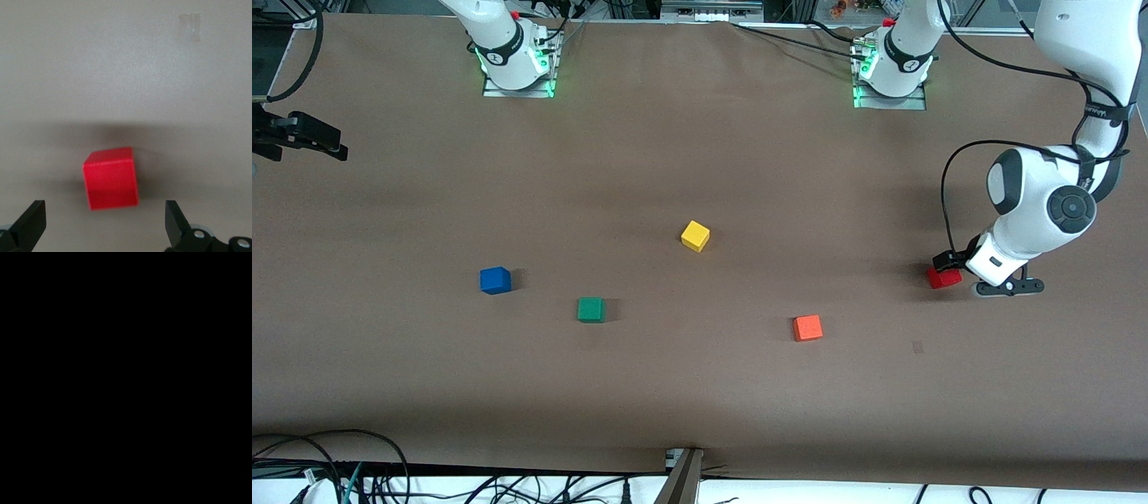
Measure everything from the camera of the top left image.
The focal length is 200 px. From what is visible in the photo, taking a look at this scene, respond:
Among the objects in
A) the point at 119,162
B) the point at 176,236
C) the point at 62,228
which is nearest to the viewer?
the point at 176,236

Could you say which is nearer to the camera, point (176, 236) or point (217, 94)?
point (176, 236)

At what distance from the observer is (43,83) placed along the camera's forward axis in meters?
0.23

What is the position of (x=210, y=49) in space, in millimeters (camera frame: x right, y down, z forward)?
(90, -82, 219)

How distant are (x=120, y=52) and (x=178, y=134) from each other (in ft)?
0.36

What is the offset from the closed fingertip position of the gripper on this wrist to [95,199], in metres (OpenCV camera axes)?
(-0.013, 0.005, 0.027)

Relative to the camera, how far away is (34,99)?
0.23 m

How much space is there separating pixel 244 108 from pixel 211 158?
0.07 m

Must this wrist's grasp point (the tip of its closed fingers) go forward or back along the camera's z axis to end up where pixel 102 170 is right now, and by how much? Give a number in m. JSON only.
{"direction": "forward", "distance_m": 0.023}

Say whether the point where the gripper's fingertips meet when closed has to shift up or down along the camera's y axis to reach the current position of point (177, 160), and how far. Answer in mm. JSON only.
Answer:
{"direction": "up", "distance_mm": 25}

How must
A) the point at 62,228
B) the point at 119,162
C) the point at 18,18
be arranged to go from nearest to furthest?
the point at 119,162 < the point at 18,18 < the point at 62,228

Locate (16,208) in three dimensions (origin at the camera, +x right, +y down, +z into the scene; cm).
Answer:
(-13.5, 10.2, 24.2)

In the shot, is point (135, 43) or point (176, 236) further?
point (135, 43)

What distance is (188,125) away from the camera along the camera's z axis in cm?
22.9

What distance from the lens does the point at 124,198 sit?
0.19 m

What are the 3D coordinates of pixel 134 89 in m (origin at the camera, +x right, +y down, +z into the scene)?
(0.009, -0.040, 0.225)

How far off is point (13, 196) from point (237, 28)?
317mm

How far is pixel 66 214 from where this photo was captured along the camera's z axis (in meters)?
0.24

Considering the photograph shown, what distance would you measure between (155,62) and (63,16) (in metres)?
0.11

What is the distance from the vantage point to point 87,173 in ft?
0.61

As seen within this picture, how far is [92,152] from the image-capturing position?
9.19 inches

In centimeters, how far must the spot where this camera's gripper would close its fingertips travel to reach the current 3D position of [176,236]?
6.2

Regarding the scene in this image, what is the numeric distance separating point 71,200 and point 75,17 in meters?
0.21

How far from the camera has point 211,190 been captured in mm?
236

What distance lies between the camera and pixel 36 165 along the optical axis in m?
0.24

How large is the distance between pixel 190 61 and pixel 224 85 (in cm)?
4.5

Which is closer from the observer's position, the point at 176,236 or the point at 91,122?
the point at 176,236
